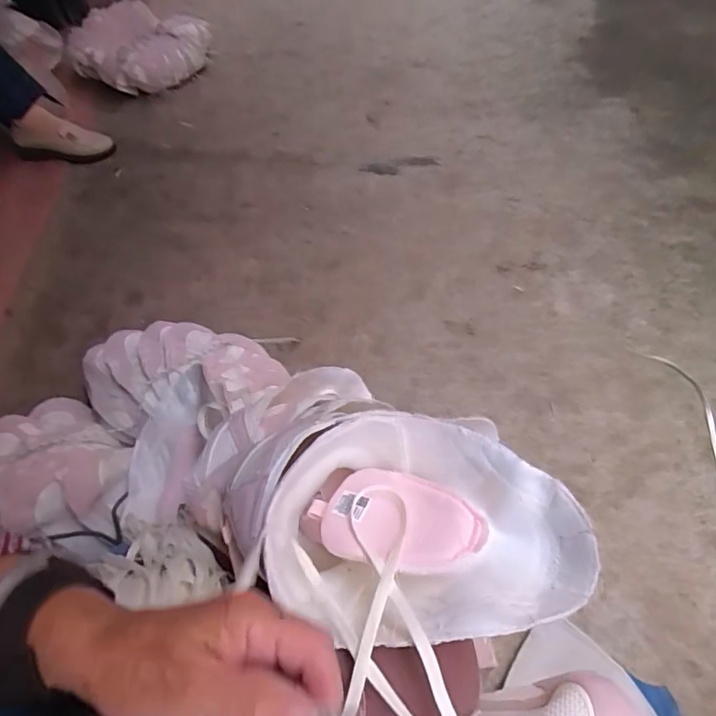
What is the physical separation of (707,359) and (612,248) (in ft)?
0.98

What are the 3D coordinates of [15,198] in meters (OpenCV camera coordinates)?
(-0.915, -0.431, 1.438)

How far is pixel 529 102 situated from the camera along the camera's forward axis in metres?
1.46

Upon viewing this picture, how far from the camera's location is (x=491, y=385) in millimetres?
924

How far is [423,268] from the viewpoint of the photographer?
1134 mm

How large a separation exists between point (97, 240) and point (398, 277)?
0.77m

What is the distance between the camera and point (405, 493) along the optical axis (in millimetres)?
417

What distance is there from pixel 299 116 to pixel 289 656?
1.59 metres

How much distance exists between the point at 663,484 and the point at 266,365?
67.0cm

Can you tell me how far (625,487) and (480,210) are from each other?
71.0 centimetres

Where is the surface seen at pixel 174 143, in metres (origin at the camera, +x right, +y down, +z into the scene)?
(-0.511, -0.604, 1.467)

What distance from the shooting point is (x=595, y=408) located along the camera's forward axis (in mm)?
886

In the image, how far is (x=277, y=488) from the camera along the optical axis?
0.38 metres

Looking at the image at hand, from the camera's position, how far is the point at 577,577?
0.34 metres

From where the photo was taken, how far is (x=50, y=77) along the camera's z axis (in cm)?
160.0

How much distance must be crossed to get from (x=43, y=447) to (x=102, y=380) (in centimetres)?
15.1

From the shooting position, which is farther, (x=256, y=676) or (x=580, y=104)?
(x=580, y=104)

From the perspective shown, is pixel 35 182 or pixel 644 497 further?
pixel 35 182

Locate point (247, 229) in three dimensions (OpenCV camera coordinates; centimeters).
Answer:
(-27.5, -32.5, 131.5)

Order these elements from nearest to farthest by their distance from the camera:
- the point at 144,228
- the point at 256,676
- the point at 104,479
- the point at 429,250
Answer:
the point at 256,676 → the point at 104,479 → the point at 429,250 → the point at 144,228

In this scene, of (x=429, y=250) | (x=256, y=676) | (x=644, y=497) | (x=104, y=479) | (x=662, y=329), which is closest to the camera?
(x=256, y=676)

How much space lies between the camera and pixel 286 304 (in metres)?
1.09

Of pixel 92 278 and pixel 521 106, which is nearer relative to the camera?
pixel 92 278
